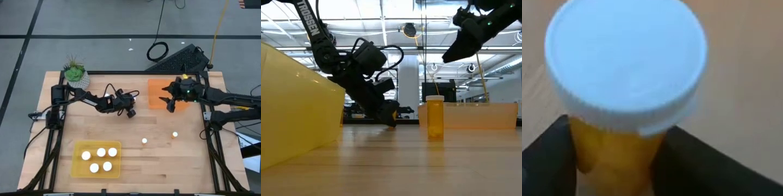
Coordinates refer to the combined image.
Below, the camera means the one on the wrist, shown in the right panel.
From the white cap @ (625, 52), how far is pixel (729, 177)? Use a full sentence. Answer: Measured in 3D, the distance from the white cap @ (625, 52) to pixel (729, 177) is 3 cm.
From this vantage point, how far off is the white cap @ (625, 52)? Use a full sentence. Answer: Measured from the camera, the white cap @ (625, 52) is 5 cm away.
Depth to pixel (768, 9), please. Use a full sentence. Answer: Looking through the camera, pixel (768, 9) is about 14 cm away.
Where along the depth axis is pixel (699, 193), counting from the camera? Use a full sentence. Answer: The picture puts pixel (699, 193) at a depth of 7 cm.
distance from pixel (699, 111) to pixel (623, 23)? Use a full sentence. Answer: Pixel (699, 111) and pixel (623, 23) are 7 cm apart.
